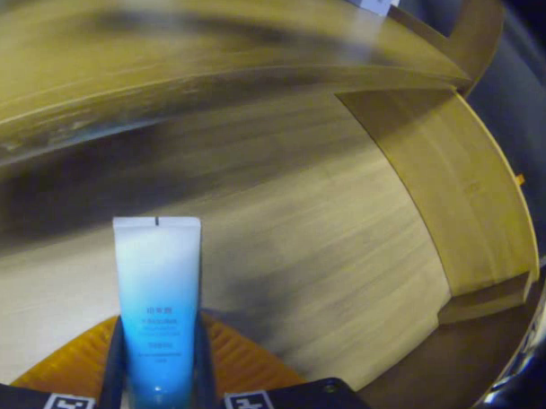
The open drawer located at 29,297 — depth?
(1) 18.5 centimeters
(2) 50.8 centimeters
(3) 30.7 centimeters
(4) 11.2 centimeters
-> 4
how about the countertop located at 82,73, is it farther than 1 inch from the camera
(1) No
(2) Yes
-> 2
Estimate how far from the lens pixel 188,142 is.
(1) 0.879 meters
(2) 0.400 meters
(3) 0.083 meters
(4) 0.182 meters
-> 4
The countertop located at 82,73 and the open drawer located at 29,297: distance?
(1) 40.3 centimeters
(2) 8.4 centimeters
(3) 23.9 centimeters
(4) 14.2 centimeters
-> 4
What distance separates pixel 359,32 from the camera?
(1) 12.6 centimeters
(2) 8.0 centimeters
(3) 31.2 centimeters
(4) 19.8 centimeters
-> 1
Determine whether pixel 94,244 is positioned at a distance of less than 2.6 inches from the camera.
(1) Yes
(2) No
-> 2
